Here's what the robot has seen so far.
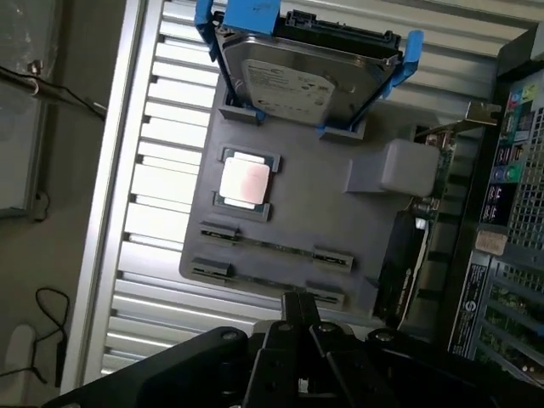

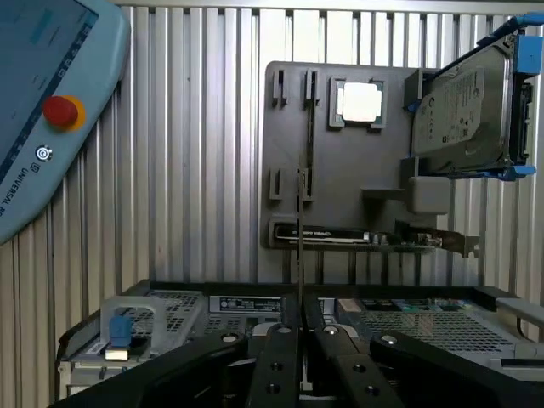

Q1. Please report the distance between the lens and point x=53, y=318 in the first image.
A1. 122 cm

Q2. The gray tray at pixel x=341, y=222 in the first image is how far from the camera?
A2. 32 cm

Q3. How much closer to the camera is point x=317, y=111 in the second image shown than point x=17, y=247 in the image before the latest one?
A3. 82 cm

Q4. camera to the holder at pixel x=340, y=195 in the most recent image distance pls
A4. 39 cm

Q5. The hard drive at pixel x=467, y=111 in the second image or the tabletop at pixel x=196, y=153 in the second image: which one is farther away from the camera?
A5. The tabletop

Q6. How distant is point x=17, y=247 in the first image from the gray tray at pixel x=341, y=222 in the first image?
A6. 133 cm

